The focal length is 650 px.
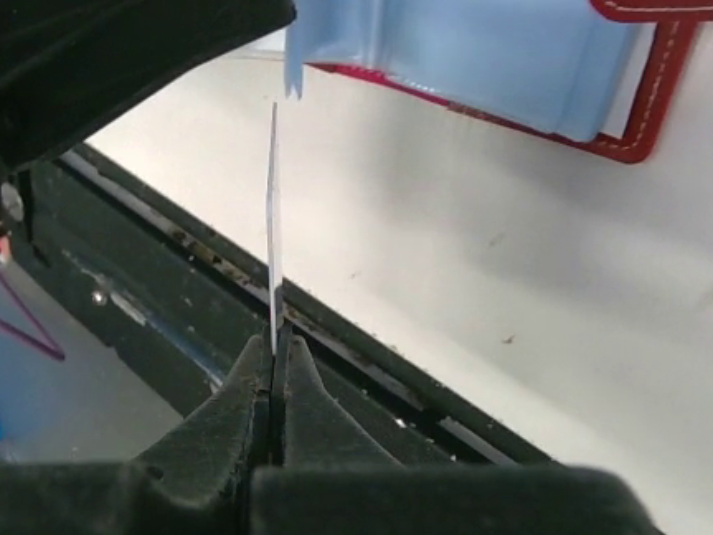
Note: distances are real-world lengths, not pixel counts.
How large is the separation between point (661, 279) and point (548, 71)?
0.211 ft

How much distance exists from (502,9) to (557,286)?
3.29 inches

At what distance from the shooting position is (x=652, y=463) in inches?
8.19

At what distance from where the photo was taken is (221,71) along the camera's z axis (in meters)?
0.260

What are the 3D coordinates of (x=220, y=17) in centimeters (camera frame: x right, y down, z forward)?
(-3.2, -5.9, 15.0)

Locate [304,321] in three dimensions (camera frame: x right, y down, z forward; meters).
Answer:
(-0.024, 0.024, 0.292)

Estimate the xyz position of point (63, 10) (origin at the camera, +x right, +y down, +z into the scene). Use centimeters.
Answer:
(-6.3, -5.5, 13.3)

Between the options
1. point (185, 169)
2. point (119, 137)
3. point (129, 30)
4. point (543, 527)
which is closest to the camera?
point (543, 527)

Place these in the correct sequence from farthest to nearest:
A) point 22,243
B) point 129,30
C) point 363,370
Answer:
point 22,243, point 363,370, point 129,30

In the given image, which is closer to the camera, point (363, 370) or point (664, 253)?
point (664, 253)

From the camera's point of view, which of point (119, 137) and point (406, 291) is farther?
point (119, 137)

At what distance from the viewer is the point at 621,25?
0.507ft

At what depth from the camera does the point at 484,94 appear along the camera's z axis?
18.4cm

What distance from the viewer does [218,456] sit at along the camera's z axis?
0.077 m

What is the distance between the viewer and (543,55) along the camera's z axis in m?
0.169

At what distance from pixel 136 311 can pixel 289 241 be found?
16.4 centimetres

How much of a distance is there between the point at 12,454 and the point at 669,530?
2.687ft

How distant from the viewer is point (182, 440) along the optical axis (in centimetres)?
8.4

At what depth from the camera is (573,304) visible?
202 millimetres

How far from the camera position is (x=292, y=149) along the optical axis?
0.828ft

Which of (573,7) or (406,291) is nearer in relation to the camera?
(573,7)

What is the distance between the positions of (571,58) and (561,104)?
0.012m

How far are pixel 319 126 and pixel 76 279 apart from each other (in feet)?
0.896
